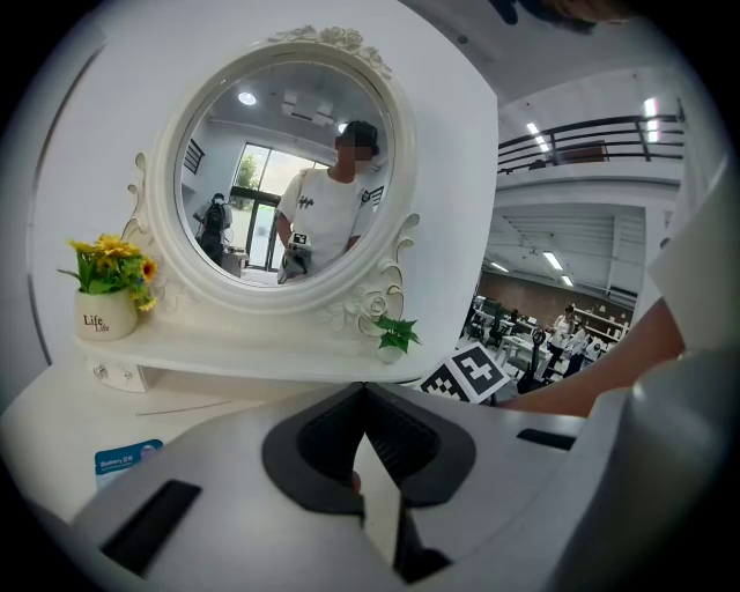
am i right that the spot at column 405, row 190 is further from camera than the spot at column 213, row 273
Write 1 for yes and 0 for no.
1
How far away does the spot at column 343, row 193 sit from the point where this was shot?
0.340 m
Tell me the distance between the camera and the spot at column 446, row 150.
0.387 m
